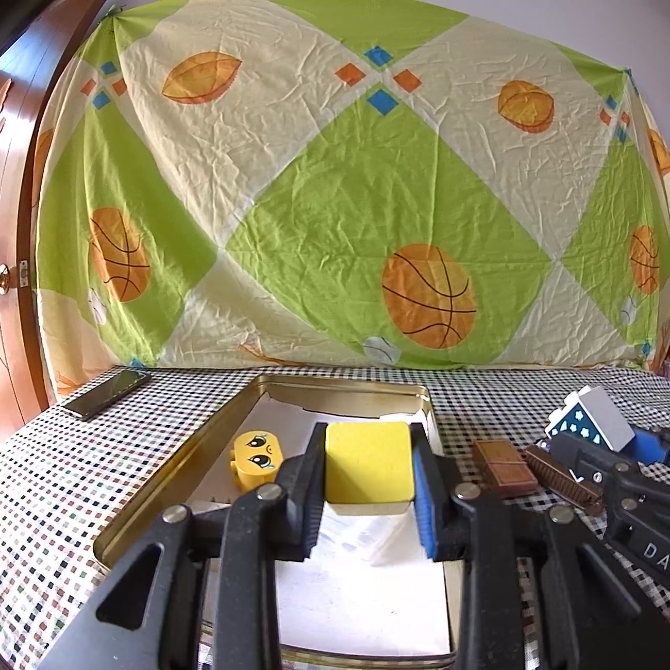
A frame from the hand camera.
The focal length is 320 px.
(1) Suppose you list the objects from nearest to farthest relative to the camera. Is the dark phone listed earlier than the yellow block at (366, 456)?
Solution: no
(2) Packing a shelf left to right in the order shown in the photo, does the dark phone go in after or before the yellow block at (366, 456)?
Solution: before
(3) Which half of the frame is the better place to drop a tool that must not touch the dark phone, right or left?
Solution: right
